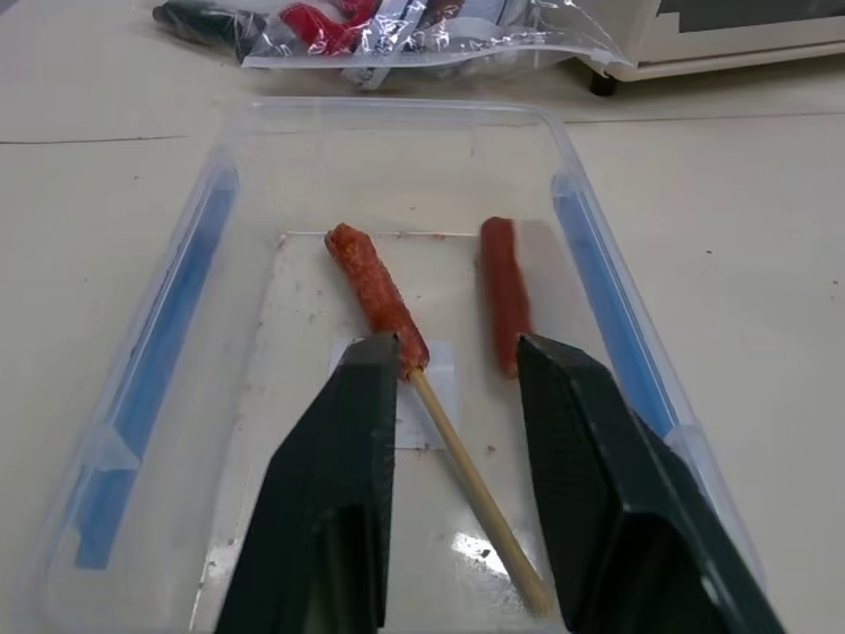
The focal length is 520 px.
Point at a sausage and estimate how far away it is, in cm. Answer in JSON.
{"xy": [350, 247], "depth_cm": 23.1}
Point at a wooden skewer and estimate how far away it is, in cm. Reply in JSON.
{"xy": [530, 584], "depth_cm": 14.7}
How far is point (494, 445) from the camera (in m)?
0.18
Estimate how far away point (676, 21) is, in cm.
31.4
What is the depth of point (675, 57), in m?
0.33
